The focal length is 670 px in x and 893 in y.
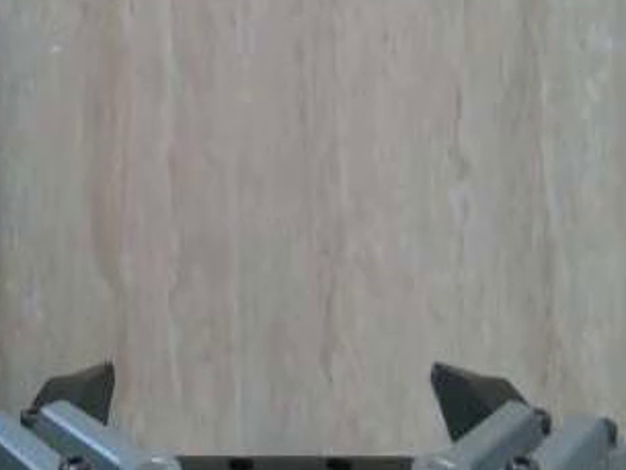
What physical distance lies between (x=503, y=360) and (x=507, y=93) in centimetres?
15.8

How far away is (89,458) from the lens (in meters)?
0.14

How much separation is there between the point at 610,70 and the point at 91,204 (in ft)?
1.37

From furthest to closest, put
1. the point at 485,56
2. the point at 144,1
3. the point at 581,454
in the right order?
the point at 485,56
the point at 144,1
the point at 581,454

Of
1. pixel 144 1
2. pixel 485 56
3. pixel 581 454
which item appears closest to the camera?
pixel 581 454

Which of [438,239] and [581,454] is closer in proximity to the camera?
[581,454]

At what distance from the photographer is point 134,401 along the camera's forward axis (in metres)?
0.50

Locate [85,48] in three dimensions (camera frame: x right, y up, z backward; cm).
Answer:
(-17.4, 10.7, -48.3)

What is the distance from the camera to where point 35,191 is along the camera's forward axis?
483 millimetres

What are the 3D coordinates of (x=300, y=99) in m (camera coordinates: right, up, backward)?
(-0.010, 0.080, -0.511)

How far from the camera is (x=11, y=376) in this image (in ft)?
1.59

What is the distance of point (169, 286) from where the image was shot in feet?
1.65

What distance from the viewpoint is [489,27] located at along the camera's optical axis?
532 millimetres

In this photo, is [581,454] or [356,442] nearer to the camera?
[581,454]

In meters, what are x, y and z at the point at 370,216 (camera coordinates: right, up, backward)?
(0.044, 0.012, -0.524)

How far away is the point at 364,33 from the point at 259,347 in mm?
201

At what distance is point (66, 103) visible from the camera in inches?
19.01

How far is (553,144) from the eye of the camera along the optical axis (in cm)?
54.4

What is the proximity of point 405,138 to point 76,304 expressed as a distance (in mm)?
272

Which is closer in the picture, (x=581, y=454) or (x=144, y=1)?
(x=581, y=454)

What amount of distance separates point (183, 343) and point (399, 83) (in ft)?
0.74

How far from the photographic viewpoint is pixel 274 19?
504 mm

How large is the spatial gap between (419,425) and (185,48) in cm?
28.6
